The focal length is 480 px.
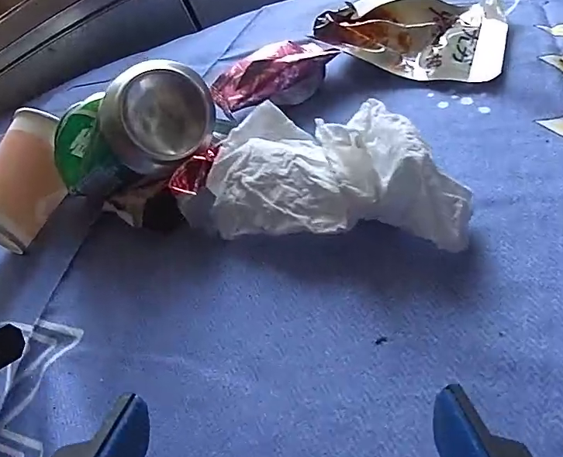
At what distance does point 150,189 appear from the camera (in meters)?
0.230

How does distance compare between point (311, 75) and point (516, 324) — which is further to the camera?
point (311, 75)

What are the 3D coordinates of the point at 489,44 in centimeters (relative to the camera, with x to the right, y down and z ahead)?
(11.5, -10.6, 23.5)

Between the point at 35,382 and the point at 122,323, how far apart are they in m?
0.058

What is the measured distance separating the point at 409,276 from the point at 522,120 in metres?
0.103

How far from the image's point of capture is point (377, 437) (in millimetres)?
133

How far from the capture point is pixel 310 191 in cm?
18.9

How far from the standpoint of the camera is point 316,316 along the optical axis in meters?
0.173

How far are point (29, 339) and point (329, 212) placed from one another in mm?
175

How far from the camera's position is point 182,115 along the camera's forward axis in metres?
0.232

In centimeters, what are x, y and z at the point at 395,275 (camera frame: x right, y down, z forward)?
(4.2, 1.7, 17.2)

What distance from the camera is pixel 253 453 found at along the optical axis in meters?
0.144

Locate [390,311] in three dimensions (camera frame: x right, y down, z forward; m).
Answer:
(0.038, 0.029, 0.162)

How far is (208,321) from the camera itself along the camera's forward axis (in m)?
0.191

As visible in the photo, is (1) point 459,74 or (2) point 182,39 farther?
(2) point 182,39

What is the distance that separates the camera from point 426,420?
0.430 feet

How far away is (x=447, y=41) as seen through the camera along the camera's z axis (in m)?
0.251

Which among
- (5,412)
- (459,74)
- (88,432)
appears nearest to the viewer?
(88,432)

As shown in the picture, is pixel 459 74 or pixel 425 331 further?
pixel 459 74

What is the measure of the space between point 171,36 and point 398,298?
2.145 ft

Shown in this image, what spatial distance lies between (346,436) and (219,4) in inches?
26.81

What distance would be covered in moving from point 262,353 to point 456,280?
7.5cm

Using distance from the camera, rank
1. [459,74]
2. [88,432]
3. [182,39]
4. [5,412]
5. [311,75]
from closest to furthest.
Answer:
[88,432], [5,412], [459,74], [311,75], [182,39]
